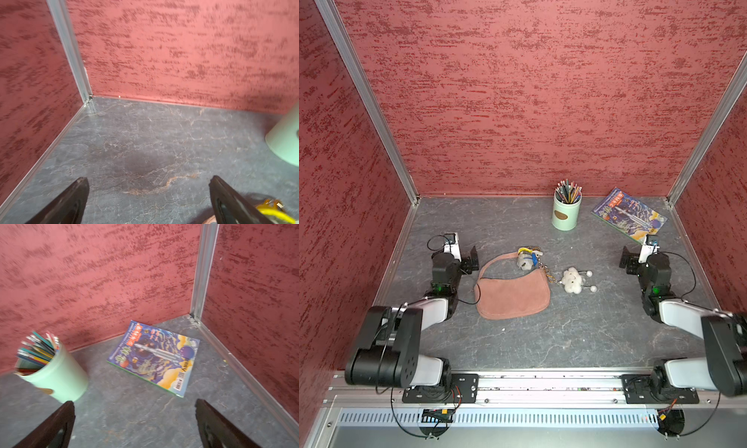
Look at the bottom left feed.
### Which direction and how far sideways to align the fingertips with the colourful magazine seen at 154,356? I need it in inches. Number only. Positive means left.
-2.6

